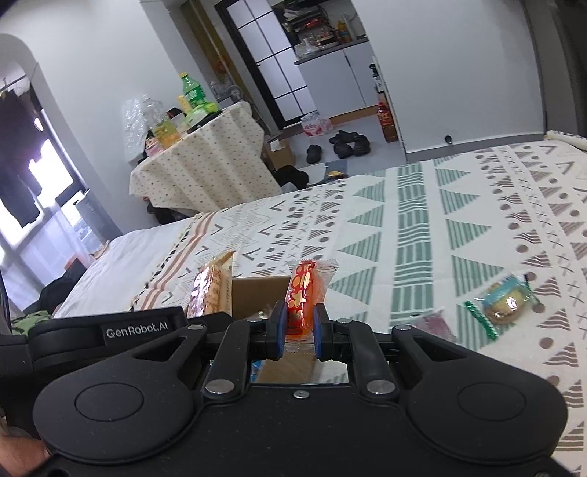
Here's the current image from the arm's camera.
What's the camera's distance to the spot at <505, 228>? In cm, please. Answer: 30.9 cm.
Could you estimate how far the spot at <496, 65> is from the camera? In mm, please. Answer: 900 mm.
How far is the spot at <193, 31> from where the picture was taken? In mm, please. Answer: 2392 mm.
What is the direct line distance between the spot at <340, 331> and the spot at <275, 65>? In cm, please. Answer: 336.6 cm.
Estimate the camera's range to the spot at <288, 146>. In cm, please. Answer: 206.5 cm.
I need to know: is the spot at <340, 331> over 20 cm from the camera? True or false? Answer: False.
